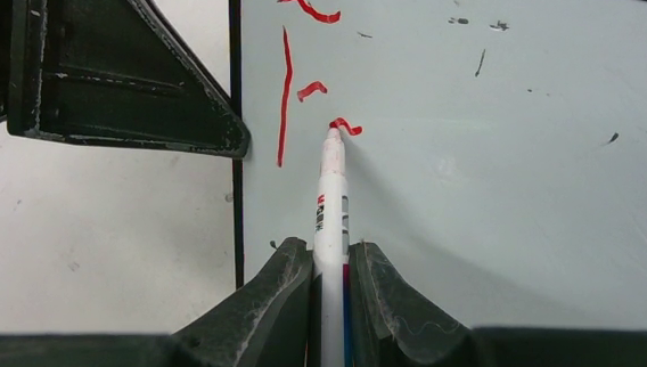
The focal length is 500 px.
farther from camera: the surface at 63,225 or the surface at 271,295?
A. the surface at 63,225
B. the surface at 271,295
A. the surface at 63,225

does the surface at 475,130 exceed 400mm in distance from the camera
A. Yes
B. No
B. No

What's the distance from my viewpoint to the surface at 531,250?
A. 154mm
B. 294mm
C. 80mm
A. 154mm

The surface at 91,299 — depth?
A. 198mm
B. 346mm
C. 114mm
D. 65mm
B. 346mm

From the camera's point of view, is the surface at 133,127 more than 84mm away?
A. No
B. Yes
B. Yes

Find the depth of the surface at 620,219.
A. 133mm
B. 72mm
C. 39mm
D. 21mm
A. 133mm

